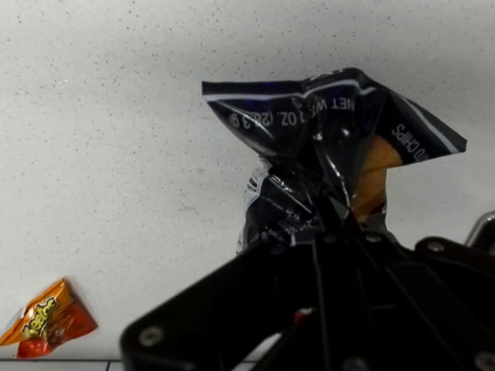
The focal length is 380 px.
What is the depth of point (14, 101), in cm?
40.5
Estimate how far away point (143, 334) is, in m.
0.086
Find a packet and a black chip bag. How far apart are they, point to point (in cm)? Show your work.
Packet: pixel (55, 321), depth ≈ 53.9 cm
Black chip bag: pixel (331, 129), depth ≈ 15.0 cm
Difference across the image ≈ 39.1 cm
Depth difference = 53.9 − 15.0 = 38.9 cm
Total distance = √(difference across the image² + depth difference²) = √(39.1² + 38.9²) = 55.2 cm
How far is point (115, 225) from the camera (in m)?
0.503
